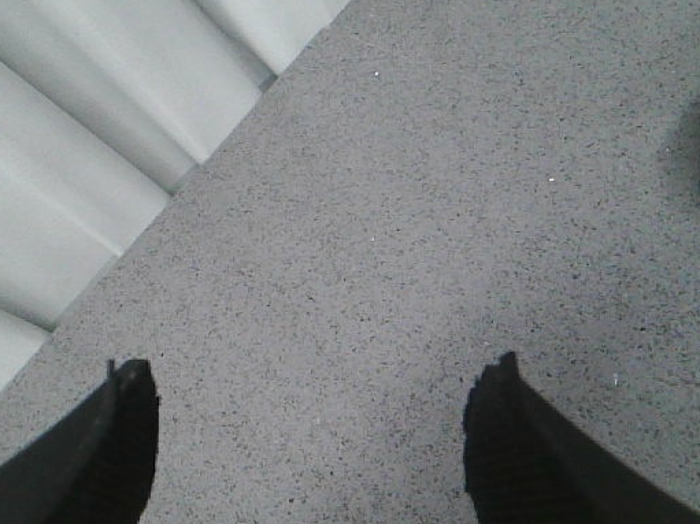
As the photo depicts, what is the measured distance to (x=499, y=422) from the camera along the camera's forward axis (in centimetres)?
10.1

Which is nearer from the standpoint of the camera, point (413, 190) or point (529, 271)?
point (529, 271)

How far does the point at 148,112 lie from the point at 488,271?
11.96 inches

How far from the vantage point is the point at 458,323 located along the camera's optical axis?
45.7 cm

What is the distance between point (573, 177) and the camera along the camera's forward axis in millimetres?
477

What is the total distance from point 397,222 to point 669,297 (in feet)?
0.607

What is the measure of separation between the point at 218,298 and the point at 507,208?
231 mm

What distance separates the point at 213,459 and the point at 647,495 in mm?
427

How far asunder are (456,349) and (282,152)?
0.238m

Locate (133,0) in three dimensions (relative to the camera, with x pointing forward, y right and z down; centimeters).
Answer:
(48.7, -16.1, -19.5)

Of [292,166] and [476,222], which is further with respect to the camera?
[292,166]

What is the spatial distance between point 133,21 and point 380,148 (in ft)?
0.701

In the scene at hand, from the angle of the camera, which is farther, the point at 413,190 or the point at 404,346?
the point at 413,190

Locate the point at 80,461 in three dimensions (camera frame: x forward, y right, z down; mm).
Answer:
(80, -32, 23)

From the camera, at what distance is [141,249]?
58.3cm

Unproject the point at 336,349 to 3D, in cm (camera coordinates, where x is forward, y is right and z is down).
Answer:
(47.8, -1.0, 6.1)

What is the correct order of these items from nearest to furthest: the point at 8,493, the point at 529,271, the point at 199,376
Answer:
1. the point at 8,493
2. the point at 529,271
3. the point at 199,376

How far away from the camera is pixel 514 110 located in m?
0.520

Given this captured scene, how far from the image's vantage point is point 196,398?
49.8 centimetres

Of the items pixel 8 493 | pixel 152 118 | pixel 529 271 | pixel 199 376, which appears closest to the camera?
pixel 8 493

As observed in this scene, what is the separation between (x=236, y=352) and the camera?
50.5 cm

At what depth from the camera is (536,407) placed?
9.9cm

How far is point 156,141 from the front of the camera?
580mm
